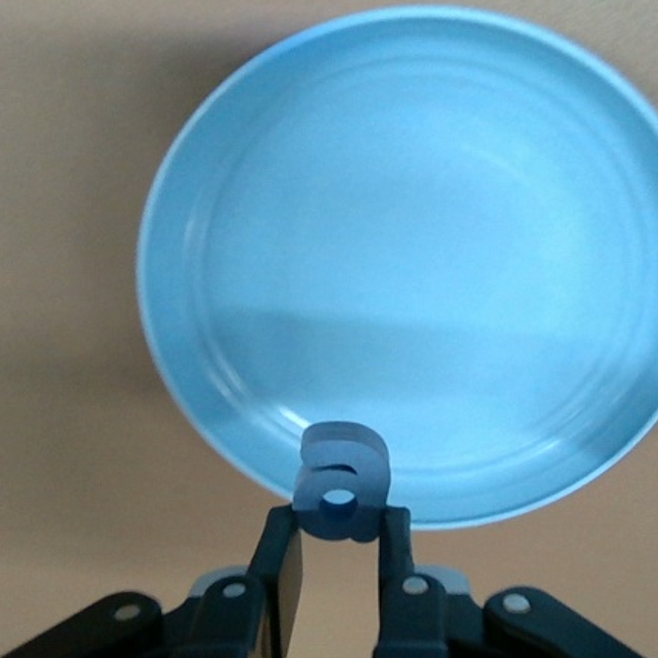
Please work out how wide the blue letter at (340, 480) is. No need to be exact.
The blue letter at (340, 480): about 2 cm.
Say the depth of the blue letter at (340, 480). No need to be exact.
Approximately 15 cm.
